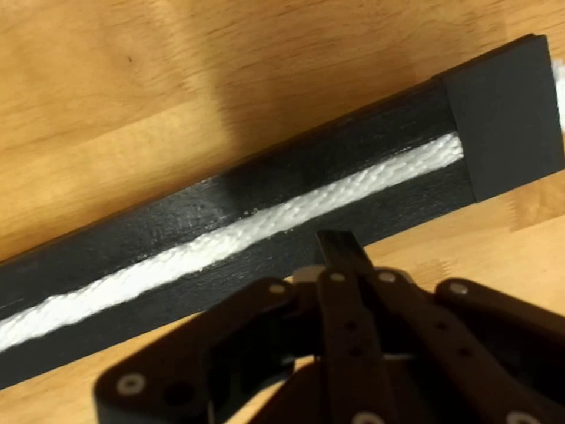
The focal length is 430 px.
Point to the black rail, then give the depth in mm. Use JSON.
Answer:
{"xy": [288, 176], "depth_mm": 218}

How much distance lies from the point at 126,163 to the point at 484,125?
0.20 m

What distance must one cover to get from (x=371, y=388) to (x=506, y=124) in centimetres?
18.7

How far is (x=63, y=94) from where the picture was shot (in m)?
0.24

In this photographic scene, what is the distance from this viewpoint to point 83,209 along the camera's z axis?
10.58 inches

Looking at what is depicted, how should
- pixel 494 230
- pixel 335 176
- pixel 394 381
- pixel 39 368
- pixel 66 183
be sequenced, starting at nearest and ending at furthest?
pixel 394 381, pixel 335 176, pixel 39 368, pixel 66 183, pixel 494 230

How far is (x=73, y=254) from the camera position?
0.22 m

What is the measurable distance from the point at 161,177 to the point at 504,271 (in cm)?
24.3

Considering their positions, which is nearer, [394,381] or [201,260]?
[394,381]

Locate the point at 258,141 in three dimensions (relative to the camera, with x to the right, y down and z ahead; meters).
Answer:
(-0.015, -0.043, 0.264)

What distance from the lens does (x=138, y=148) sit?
0.849ft

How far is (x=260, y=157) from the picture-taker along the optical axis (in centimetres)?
21.4

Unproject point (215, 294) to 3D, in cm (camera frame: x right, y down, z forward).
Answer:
(-3.7, 4.6, 23.6)

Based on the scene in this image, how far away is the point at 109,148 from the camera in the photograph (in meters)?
0.26

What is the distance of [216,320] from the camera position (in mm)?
104

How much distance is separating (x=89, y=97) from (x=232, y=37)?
90 mm

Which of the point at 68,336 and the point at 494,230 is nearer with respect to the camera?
the point at 68,336

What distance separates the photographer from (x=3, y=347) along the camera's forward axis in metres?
0.23
